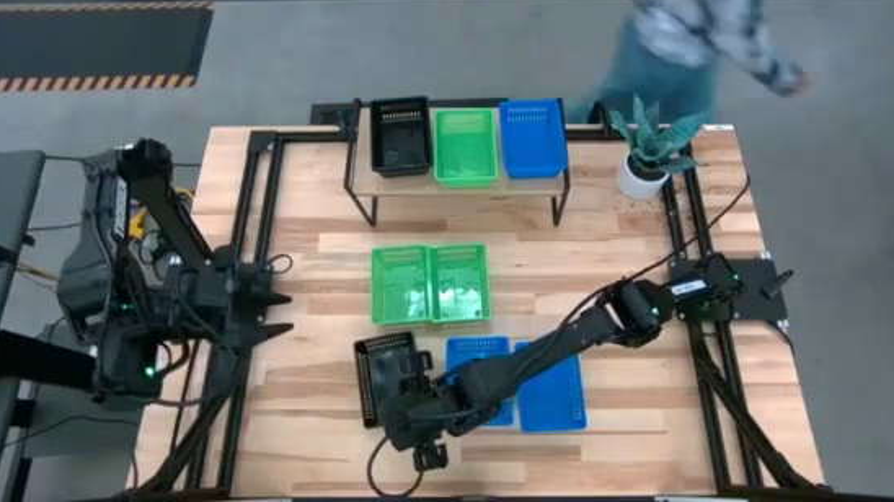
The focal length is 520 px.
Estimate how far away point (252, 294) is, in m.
0.684
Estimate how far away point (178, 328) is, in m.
0.618
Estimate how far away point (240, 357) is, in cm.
65.4
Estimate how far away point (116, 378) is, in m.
0.541
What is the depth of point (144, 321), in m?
0.576
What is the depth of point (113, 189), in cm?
63.7
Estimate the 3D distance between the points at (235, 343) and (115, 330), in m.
0.127
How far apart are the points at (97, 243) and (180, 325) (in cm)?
13.0
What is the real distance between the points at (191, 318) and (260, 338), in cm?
9.4
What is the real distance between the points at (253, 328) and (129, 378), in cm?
14.3
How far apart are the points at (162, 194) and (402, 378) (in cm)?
46.9
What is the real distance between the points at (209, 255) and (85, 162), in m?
0.262
